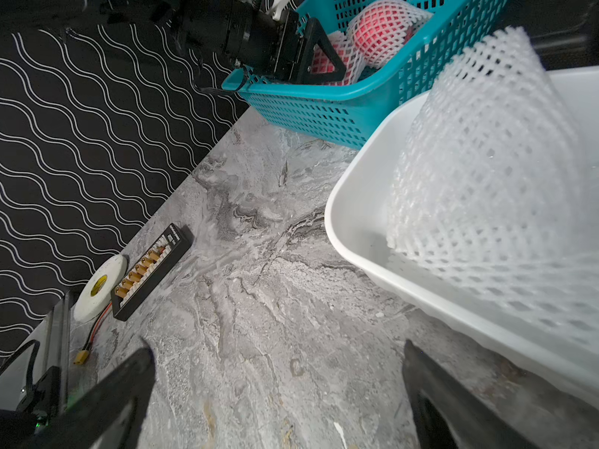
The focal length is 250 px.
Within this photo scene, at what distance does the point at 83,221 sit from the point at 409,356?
0.627 meters

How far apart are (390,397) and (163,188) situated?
0.588 metres

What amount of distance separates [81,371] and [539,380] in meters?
0.483

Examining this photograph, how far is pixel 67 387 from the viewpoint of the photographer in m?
0.325

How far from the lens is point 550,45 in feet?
0.615

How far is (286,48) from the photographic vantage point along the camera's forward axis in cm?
31.2

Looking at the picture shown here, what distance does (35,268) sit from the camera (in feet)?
1.496

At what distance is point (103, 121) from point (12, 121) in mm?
129

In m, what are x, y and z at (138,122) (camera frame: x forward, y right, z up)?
(0.506, -0.343, 0.201)

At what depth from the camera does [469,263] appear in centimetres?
13.7

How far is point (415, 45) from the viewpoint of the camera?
0.190 meters

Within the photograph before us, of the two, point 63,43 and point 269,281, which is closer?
point 269,281

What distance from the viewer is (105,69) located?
0.447m

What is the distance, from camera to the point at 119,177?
509 millimetres

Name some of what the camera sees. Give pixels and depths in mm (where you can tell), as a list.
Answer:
- black connector board (151, 272): 356 mm
- white tub (352, 217): 201 mm
- empty foam net (485, 156)

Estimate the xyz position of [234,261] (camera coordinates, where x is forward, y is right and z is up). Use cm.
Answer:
(31.1, -8.3, -4.3)

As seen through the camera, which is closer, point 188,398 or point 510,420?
point 510,420

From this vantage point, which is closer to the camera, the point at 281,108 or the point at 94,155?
the point at 281,108
